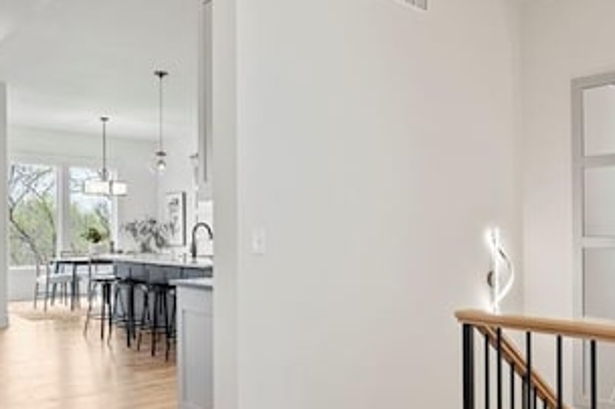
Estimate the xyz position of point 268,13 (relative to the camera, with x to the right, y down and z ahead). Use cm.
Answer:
(-18, -90, 304)

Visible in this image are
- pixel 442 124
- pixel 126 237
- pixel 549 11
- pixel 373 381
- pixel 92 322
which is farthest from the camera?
pixel 126 237

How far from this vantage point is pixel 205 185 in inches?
128

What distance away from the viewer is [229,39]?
295 centimetres

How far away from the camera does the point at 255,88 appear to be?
297 cm

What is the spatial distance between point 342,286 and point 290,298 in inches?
15.4

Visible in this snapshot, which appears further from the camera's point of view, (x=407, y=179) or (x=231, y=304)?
(x=407, y=179)

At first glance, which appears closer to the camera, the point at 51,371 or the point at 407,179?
the point at 407,179

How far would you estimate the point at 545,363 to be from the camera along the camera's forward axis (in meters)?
4.73

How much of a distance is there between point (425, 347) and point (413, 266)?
0.52m

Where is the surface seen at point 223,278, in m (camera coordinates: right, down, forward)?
(-0.38, 0.34, 2.92)

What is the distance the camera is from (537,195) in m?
4.86

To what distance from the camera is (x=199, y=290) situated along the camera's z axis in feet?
10.8

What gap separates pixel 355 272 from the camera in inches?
134

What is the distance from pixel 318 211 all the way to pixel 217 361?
888 mm

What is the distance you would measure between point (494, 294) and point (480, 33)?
1.88 meters

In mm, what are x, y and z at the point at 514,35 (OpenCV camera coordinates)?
(1623, -1310, 4935)

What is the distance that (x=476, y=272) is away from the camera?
14.3 ft

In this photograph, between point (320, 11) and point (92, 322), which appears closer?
point (320, 11)

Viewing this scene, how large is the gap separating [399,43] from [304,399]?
212cm

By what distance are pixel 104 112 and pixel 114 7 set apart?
444cm

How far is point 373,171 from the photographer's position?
3.55 metres

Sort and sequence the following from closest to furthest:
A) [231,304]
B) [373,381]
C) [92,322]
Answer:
[231,304]
[373,381]
[92,322]
